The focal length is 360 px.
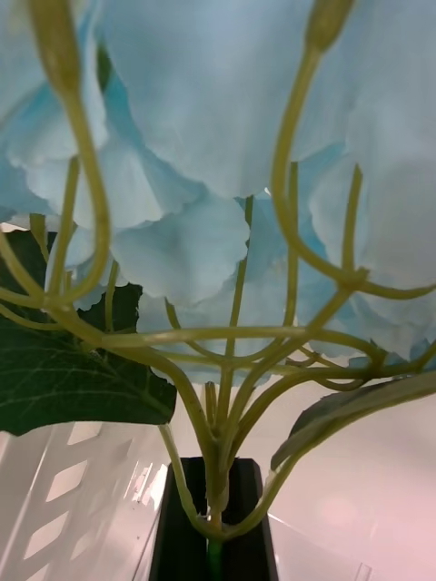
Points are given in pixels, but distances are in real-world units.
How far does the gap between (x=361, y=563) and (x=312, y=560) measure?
0.93 inches

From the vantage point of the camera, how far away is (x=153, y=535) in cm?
20.3

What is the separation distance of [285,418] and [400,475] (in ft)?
0.205

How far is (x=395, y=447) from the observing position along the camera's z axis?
0.181 m

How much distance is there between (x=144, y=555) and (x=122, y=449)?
63 mm

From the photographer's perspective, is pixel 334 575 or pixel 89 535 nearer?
pixel 334 575

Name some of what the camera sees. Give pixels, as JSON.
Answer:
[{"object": "blue flower", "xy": [227, 136]}]

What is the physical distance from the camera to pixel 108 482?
0.662 feet

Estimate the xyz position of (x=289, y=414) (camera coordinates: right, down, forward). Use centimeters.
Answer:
(4.0, 6.8, 19.5)

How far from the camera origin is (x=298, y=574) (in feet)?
0.608

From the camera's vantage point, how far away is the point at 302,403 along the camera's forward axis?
194 mm

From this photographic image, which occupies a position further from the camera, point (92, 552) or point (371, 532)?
point (92, 552)

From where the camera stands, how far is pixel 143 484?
8.13 inches

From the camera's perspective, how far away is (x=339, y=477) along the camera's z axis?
18.6 centimetres

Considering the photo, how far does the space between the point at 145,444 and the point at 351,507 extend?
0.116 meters

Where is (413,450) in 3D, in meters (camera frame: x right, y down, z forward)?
(0.100, 0.081, 0.178)

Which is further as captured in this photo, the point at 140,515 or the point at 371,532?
the point at 140,515

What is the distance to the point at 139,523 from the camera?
20.6 centimetres
